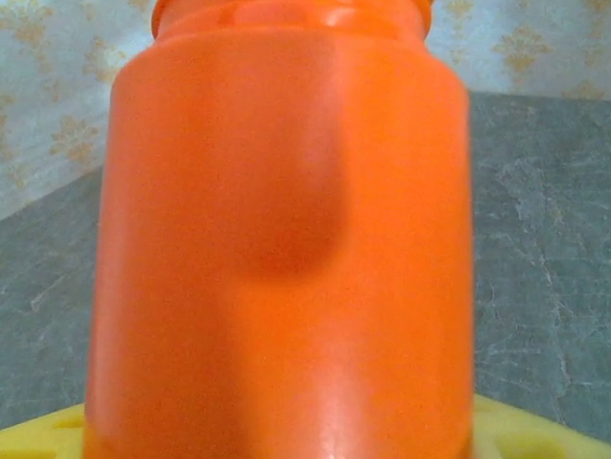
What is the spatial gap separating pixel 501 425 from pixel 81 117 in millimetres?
533

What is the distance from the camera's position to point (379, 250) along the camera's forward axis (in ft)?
0.18

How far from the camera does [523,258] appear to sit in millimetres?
316

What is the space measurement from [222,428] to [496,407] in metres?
0.05

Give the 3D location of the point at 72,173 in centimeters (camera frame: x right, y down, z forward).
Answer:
(-25.1, -6.0, 51.1)

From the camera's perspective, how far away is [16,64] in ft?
1.45

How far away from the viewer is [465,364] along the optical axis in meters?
0.06

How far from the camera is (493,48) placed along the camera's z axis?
58.8 cm

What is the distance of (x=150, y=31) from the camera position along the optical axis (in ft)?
1.85

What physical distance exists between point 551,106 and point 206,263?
54.3 cm

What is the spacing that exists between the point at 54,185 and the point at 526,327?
0.45 m

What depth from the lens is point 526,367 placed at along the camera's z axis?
9.71 inches

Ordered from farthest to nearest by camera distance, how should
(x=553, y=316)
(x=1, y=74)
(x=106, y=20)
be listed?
(x=106, y=20), (x=1, y=74), (x=553, y=316)

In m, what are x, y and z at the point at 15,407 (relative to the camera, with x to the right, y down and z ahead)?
(-0.160, 0.098, 0.257)

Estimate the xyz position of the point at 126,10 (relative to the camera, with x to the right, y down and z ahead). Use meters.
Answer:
(-0.200, -0.244, 0.532)

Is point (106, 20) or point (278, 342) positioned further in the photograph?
point (106, 20)

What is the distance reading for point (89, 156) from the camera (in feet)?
1.72

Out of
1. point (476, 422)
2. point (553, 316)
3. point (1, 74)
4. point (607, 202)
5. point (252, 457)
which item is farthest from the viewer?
point (1, 74)

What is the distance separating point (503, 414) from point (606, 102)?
1.728ft

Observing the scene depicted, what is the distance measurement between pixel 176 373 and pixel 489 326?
0.822 feet

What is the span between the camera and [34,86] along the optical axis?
0.46 meters

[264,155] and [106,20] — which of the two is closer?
[264,155]

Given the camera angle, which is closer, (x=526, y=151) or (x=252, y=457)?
(x=252, y=457)
